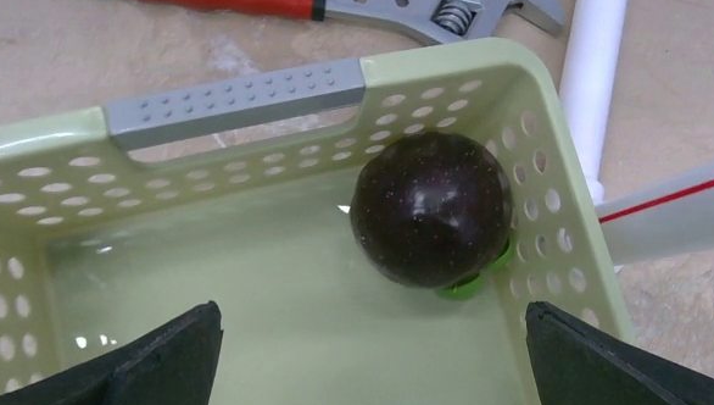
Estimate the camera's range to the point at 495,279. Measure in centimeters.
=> 24.6
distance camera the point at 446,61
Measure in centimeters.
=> 17.8
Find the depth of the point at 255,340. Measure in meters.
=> 0.228
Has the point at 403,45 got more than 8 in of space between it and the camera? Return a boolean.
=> True
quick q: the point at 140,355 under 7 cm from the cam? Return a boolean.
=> False
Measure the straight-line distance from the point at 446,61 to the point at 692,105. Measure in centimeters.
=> 19.1
